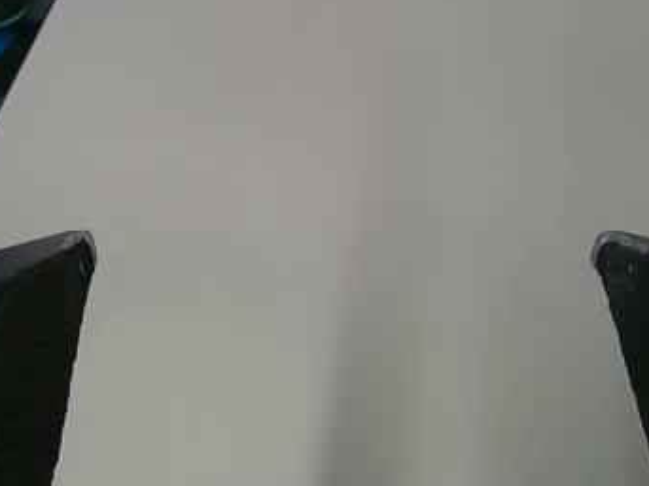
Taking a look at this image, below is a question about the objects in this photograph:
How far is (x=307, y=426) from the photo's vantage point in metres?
0.202

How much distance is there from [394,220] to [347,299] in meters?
0.032

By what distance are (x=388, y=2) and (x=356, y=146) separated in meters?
0.080

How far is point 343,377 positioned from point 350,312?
0.066 feet

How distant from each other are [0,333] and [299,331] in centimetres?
15.2

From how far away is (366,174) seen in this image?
0.819ft

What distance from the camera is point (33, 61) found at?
296 millimetres

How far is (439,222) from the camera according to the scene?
0.777 ft

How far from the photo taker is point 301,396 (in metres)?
0.207

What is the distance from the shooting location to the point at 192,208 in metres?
0.245

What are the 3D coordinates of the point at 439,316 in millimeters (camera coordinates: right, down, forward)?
(33, 21, 218)

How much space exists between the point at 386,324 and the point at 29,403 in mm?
150

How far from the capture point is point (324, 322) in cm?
21.9

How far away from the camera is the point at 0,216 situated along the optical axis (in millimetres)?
248

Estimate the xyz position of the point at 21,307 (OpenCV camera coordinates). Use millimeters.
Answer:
(-31, 7, 74)

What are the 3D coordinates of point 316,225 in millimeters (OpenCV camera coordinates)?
(-3, -6, 239)

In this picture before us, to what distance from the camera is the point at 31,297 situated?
77 mm

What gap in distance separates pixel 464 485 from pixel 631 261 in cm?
11.1
